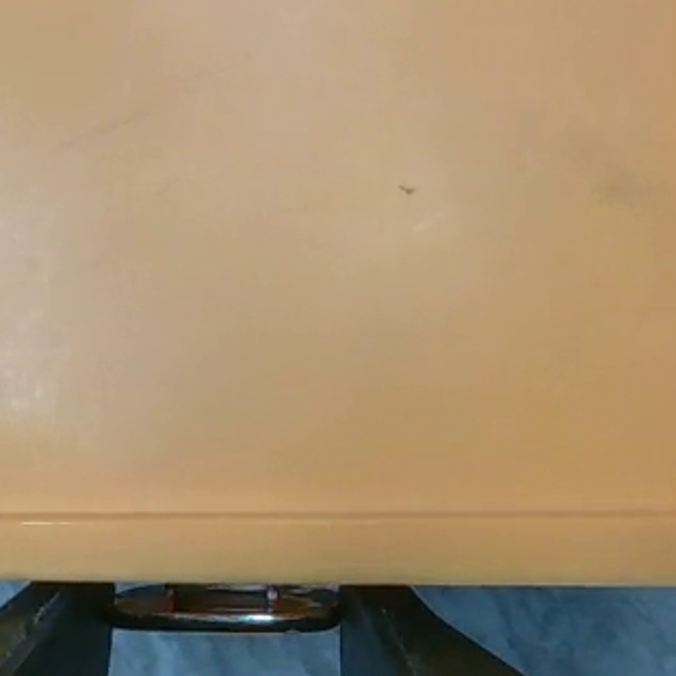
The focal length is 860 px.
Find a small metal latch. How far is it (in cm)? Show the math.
Position in the image: (167, 609)
Edge pixels: (113, 608), (336, 608)
Size in the image = 336 − 113 = 223 px
Physical size ≈ 3.4 cm
Distance = focal length × physical size / size in the image = 860 × 3.4 / 223 = 13.1 cm
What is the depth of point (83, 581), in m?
0.119
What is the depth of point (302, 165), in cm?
10.6
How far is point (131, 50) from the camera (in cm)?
10.9
